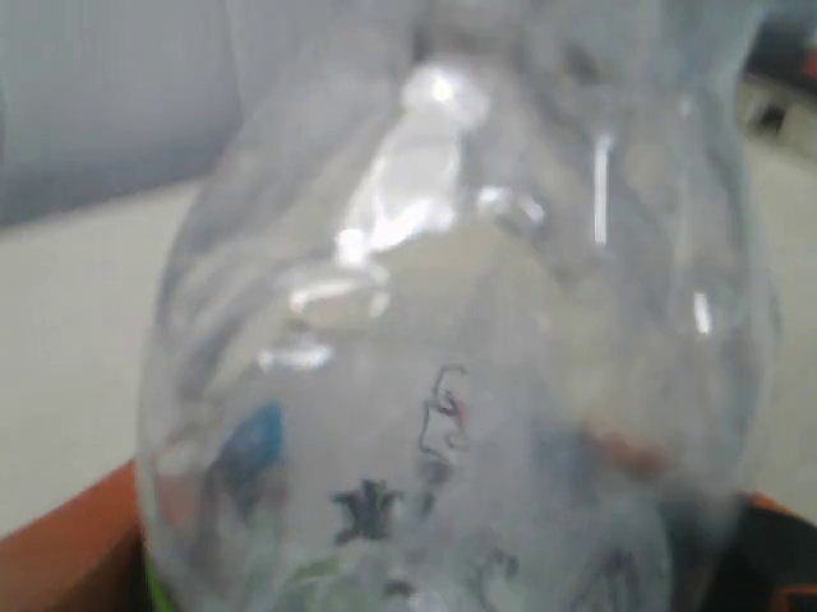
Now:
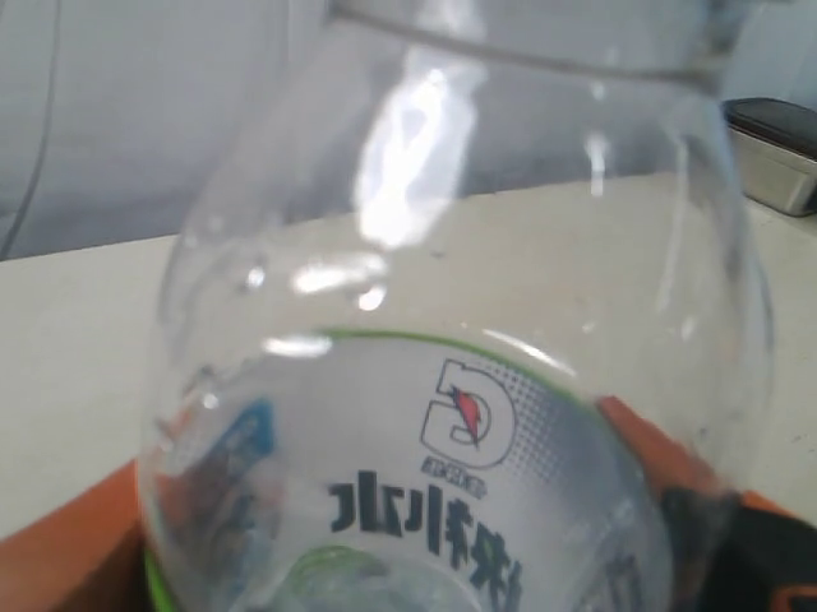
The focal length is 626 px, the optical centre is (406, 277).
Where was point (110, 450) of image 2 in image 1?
[112, 429]
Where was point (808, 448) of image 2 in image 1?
[714, 378]
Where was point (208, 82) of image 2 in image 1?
[157, 41]
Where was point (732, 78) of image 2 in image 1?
out of view
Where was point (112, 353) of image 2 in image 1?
[104, 334]
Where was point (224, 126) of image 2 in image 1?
[180, 81]
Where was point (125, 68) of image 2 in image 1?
[73, 41]
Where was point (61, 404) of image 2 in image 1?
[66, 388]
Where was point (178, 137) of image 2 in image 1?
[136, 98]
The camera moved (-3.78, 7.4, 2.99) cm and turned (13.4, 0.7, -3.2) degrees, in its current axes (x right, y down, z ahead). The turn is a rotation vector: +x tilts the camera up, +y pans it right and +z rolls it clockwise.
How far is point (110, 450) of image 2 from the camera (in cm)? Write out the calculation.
In image 1: (112, 429)
Lens distortion: small
Without the rotation = (112, 429) rotated by (-13.4, -0.7, 3.2) degrees = (63, 579)
Parallax in y = 579 - 450 = 129 px
Pixels from centre = 579 - 277 = 302 px
Depth = (focal length * move down - pixels from centre * move ahead) / parallax = (626 * 7.4 - 302 * 2.99) / 129 = (4632.4 - 902.98) / 129 = 3729.42 / 129 = 28.9 cm
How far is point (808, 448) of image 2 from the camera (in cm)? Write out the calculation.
In image 1: (714, 378)
Lens distortion: small
Without the rotation = (714, 378) rotated by (-13.4, -0.7, 3.2) degrees = (716, 555)
Parallax in y = 555 - 448 = 107 px
Pixels from centre = 555 - 277 = 278 px
Depth = (focal length * move down - pixels from centre * move ahead) / parallax = (626 * 7.4 - 278 * 2.99) / 107 = (4632.4 - 831.22) / 107 = 3801.18 / 107 = 35.5 cm
